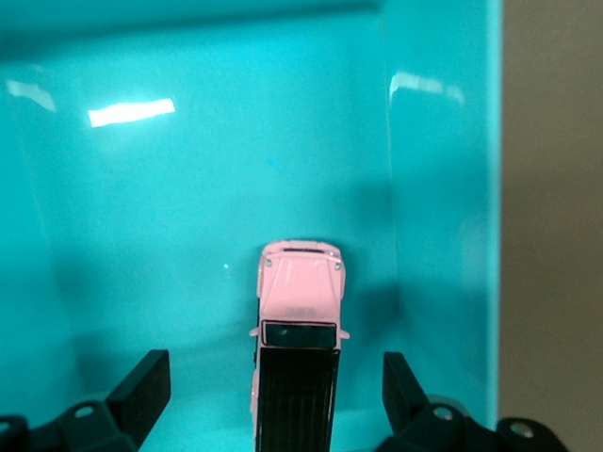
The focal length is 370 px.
the pink jeep toy L-R distance from jaws:
Right by 8 mm.
fingers to the pink jeep toy forward along the approach axis:
35 mm.
